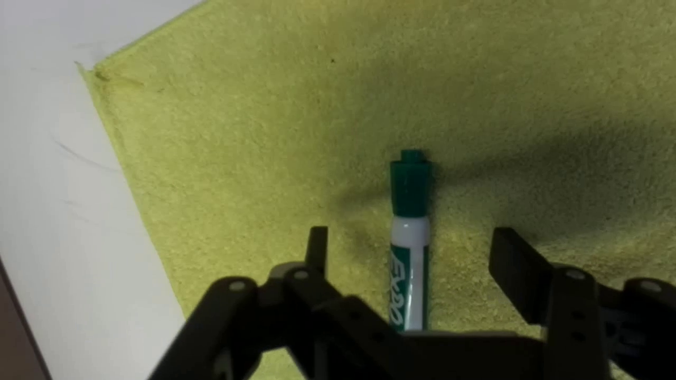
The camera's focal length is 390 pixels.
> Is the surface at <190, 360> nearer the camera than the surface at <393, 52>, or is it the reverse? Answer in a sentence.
The surface at <190, 360> is nearer the lens.
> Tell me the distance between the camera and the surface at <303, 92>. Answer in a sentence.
The camera is 18.3 cm from the surface at <303, 92>.
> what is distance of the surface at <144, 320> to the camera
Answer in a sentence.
I'd say 23.7 cm.
